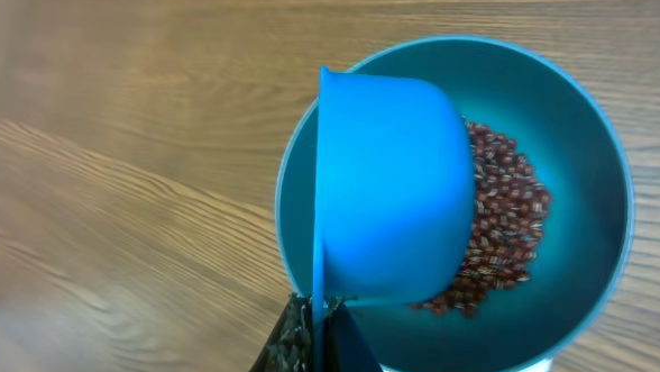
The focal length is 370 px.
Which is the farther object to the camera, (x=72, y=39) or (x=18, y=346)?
(x=72, y=39)

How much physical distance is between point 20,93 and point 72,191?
10.69 inches

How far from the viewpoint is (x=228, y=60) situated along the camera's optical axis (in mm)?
402

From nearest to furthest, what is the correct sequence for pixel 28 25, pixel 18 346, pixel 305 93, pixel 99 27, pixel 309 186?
pixel 309 186
pixel 305 93
pixel 18 346
pixel 99 27
pixel 28 25

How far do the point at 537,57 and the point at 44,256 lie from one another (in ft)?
1.994

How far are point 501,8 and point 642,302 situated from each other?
22.2 centimetres

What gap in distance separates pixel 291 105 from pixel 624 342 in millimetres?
304

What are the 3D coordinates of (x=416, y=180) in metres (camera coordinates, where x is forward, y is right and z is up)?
(0.097, 0.023, 0.001)

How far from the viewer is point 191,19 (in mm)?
445

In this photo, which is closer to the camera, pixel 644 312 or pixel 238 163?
pixel 644 312

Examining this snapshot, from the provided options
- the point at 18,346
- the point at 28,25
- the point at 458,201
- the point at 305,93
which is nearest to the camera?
the point at 458,201

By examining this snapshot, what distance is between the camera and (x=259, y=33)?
15.32 inches

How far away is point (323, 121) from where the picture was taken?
0.322 feet

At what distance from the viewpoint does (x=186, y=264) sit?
1.227 ft

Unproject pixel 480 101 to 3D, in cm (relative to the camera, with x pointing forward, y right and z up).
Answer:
(21.8, 9.0, 5.0)

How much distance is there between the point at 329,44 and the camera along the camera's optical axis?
13.64 inches

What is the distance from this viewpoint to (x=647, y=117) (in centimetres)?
22.8

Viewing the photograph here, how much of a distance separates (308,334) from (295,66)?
1.060ft

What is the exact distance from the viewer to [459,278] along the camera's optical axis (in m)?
0.213

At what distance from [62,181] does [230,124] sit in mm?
306

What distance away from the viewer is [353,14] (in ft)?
1.117

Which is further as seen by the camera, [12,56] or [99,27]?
[12,56]

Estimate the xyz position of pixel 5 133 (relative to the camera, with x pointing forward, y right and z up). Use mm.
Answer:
(610, -556, 90)
